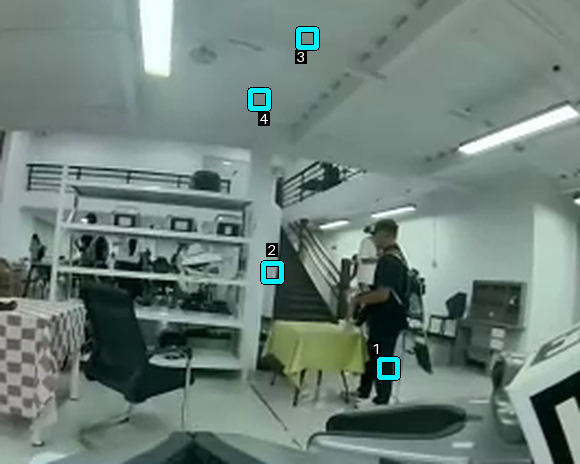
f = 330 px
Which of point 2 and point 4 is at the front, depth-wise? Point 4.
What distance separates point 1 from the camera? 2.87 meters.
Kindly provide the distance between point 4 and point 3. 1.04 meters.
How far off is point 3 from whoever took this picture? 2.47 meters.
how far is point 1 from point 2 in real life 3.36 meters.
